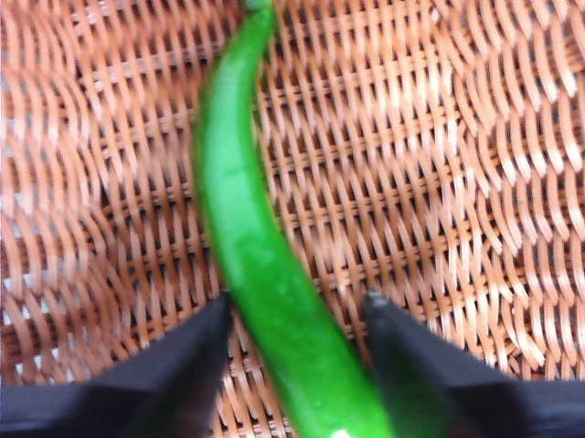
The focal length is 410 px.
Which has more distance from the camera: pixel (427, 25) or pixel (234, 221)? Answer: It would be pixel (427, 25).
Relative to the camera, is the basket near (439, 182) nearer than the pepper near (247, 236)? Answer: No.
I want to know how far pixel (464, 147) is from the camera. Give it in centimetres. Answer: Looks like 15.9 cm.
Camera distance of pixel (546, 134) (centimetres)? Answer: 15.3 cm.
